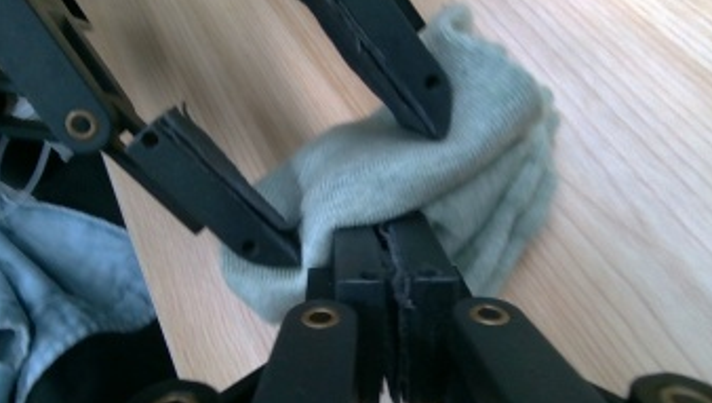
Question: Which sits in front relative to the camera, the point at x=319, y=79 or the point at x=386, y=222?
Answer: the point at x=386, y=222

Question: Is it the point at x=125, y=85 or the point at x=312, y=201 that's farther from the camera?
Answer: the point at x=125, y=85

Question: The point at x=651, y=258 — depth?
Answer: 4.1 inches

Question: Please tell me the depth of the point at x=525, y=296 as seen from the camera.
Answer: 4.2 inches

